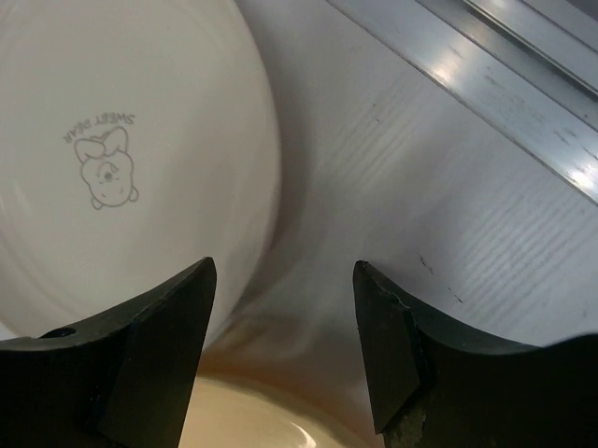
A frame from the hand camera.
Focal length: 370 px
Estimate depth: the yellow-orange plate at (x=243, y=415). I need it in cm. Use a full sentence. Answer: The estimated depth of the yellow-orange plate at (x=243, y=415) from the camera is 17 cm.
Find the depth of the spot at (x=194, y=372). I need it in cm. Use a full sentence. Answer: The camera is separated from the spot at (x=194, y=372) by 12 cm.
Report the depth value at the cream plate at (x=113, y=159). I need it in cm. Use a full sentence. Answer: The camera is separated from the cream plate at (x=113, y=159) by 18 cm.
